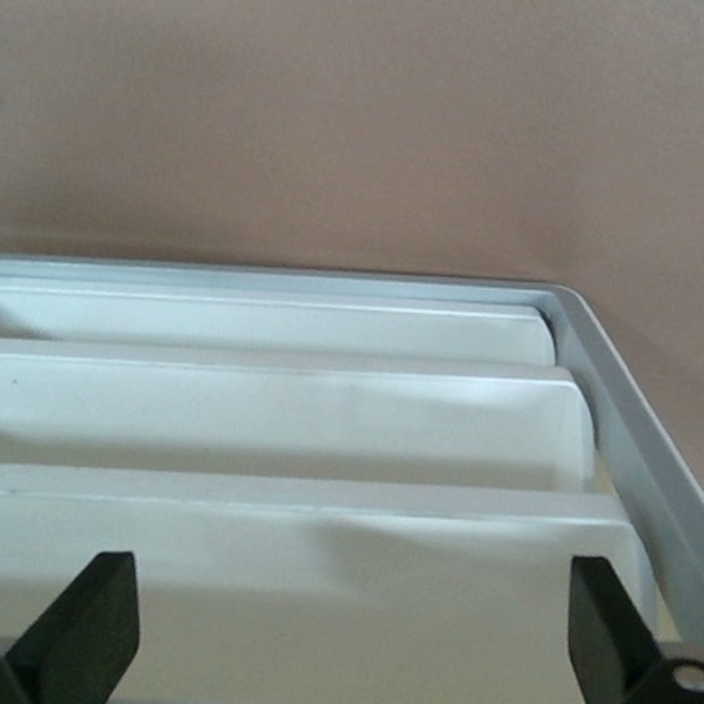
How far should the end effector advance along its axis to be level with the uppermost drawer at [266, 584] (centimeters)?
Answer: Close to 3.2 cm.
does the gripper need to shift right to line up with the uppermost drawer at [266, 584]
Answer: no
